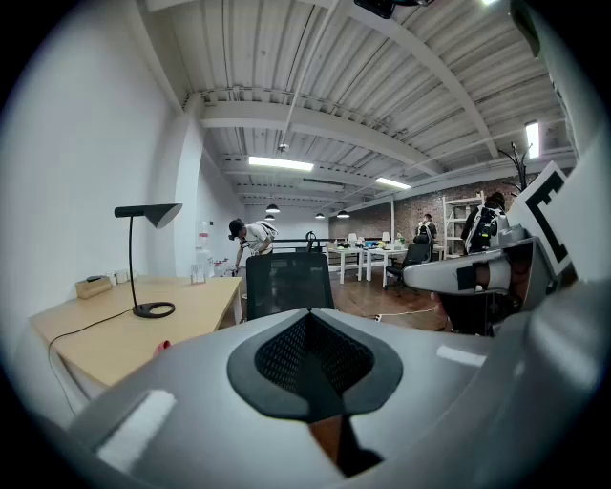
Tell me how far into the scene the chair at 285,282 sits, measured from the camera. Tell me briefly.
Close to 0.80 meters.
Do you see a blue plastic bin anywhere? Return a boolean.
False
